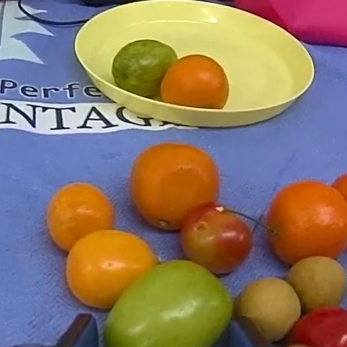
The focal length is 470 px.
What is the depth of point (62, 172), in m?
0.252
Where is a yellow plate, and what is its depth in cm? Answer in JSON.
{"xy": [270, 63], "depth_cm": 37.5}
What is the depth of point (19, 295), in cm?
18.7
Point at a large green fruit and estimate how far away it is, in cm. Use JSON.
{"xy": [168, 317], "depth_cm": 15.0}
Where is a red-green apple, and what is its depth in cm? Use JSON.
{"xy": [215, 237], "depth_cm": 19.5}
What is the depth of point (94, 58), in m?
0.337
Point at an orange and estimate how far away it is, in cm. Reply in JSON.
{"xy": [195, 82], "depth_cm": 28.4}
